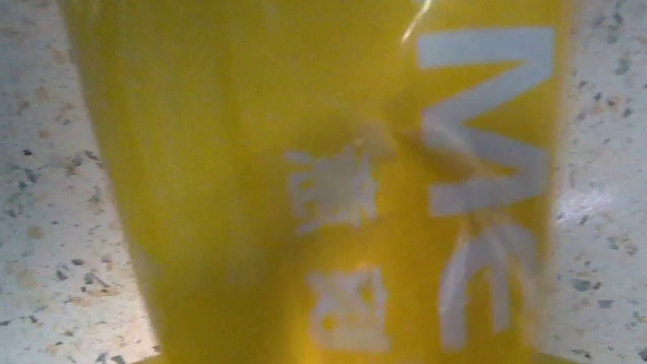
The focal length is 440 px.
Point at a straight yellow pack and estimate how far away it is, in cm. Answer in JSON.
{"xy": [326, 117], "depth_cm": 6.5}
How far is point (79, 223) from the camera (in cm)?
8.4
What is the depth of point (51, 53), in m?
0.07
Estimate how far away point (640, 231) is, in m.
0.09
